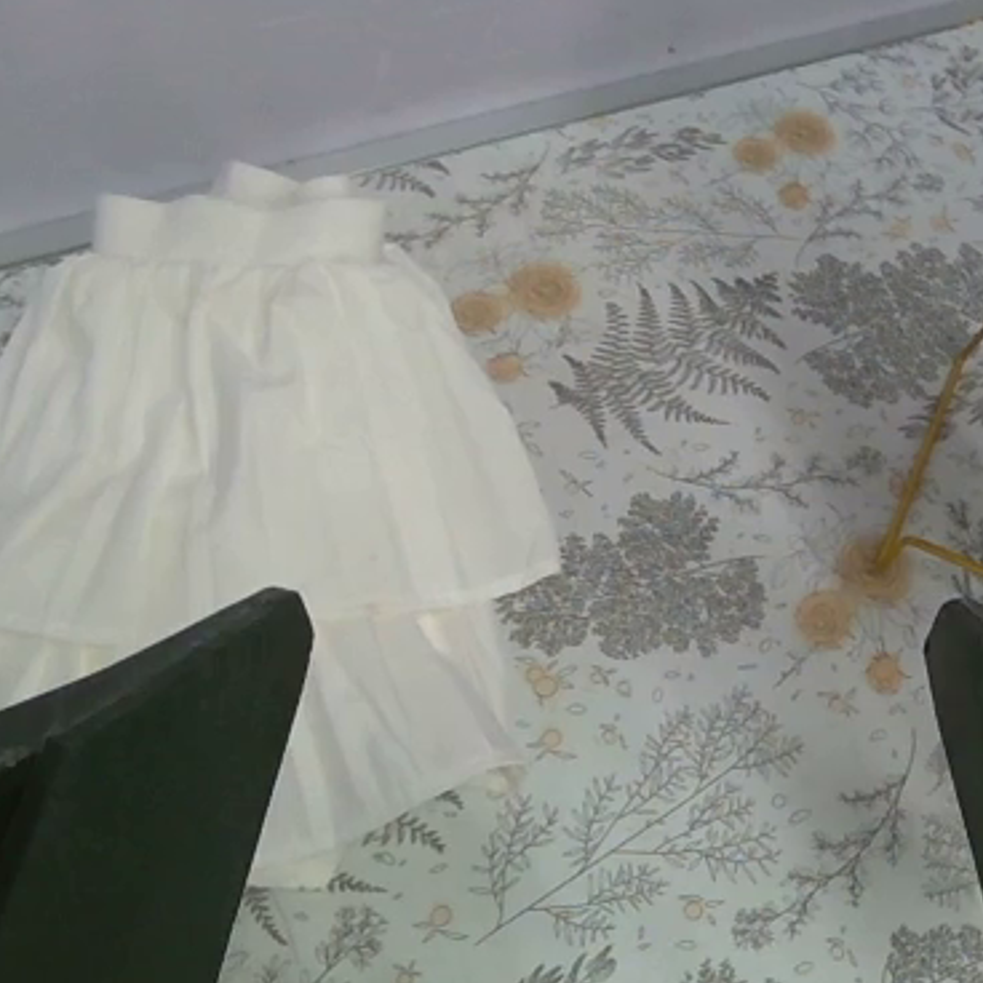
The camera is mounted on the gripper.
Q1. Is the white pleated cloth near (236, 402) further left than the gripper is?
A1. Yes

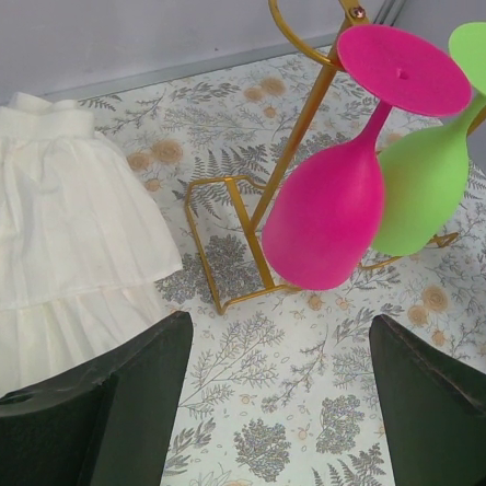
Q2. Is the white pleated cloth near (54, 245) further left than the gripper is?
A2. Yes

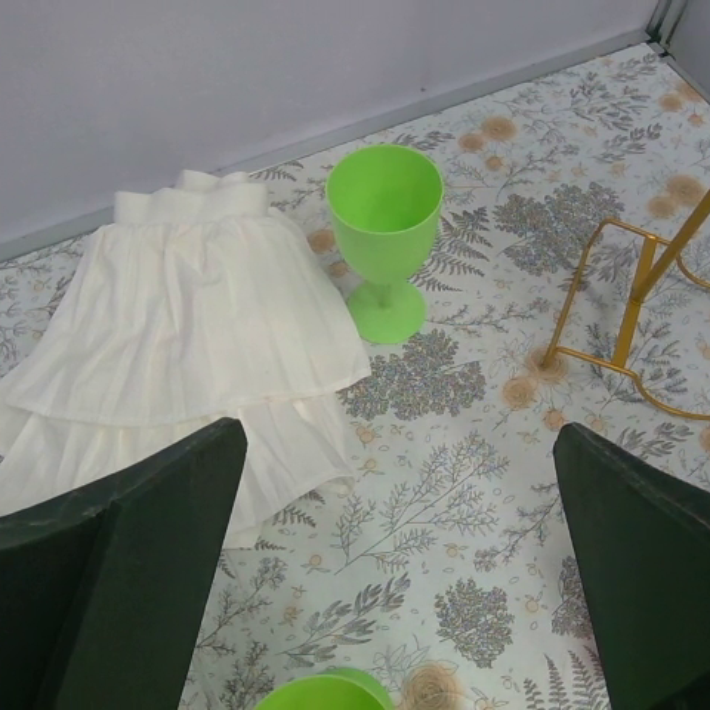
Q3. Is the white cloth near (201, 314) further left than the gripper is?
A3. Yes

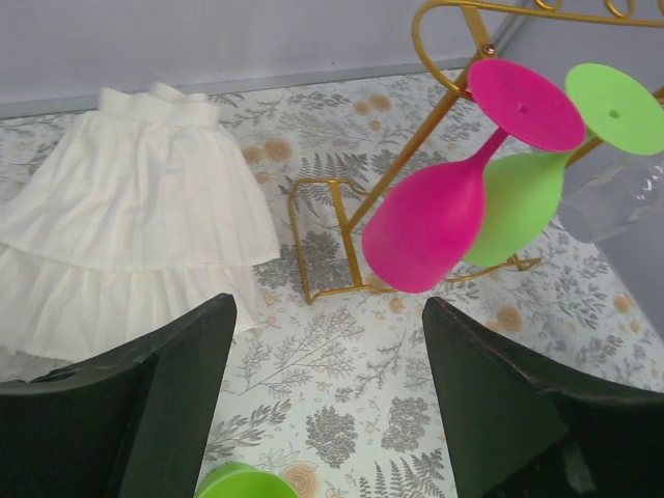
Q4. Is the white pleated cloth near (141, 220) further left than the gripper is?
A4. Yes

